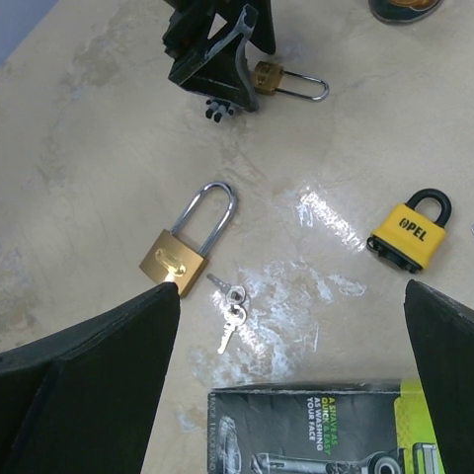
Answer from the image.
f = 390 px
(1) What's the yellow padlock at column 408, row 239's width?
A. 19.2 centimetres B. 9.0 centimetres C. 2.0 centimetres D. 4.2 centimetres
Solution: D.
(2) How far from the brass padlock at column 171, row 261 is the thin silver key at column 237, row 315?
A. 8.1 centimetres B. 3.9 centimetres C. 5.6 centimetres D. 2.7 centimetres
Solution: A.
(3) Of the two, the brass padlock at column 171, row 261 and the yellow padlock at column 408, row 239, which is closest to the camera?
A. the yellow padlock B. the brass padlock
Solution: A.
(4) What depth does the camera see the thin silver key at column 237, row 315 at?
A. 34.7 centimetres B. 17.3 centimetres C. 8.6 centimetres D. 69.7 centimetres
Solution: A.
